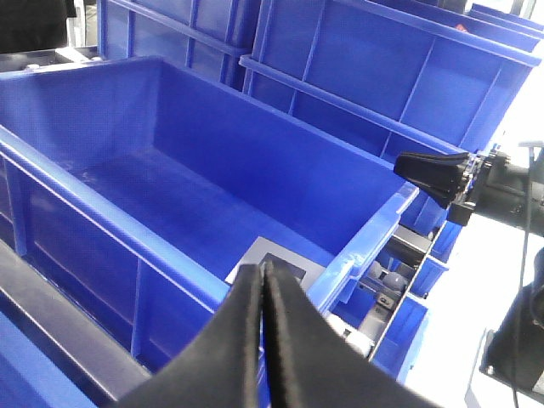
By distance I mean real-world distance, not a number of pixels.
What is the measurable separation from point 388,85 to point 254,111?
22.6 centimetres

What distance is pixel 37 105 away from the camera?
1.835 ft

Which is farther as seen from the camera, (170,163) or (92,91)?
(170,163)

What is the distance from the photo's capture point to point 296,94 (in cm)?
78.2

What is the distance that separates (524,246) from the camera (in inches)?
15.21

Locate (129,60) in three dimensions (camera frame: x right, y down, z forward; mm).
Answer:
(-207, -195, 656)

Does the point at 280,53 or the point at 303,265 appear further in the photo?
the point at 280,53

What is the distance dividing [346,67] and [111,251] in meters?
0.51

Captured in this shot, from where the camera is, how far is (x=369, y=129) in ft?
2.37

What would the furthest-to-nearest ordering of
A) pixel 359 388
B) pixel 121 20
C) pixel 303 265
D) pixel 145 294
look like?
pixel 121 20 → pixel 303 265 → pixel 145 294 → pixel 359 388

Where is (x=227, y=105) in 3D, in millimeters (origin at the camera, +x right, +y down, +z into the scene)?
(-55, -125, 655)

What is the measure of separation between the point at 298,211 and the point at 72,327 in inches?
13.79

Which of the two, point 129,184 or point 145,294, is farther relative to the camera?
point 129,184

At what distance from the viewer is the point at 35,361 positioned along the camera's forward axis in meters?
0.23

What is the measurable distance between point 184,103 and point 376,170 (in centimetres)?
34.0

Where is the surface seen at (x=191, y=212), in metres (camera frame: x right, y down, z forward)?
(-0.108, 0.040, 0.641)

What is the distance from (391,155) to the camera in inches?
28.03

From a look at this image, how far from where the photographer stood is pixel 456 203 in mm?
401

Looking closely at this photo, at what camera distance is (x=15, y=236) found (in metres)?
0.46

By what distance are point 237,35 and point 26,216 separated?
0.56 meters

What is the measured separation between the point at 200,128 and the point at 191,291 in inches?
17.19

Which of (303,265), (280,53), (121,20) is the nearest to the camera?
(303,265)

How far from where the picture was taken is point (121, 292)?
38.2 cm
